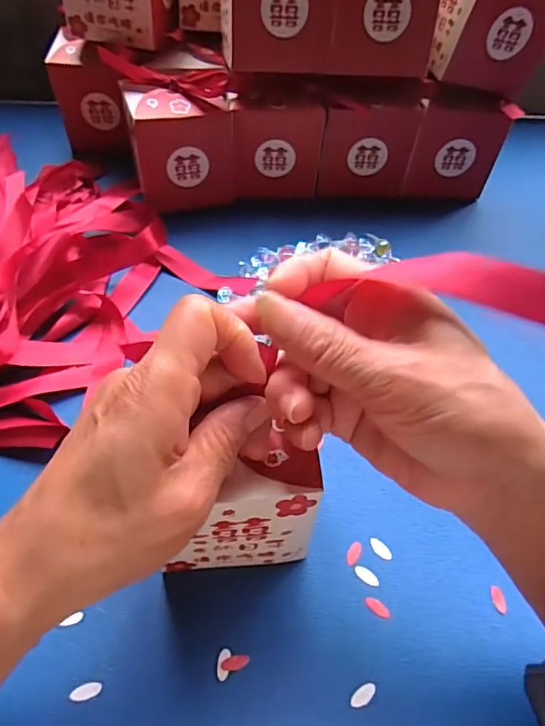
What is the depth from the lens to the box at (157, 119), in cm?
44.0
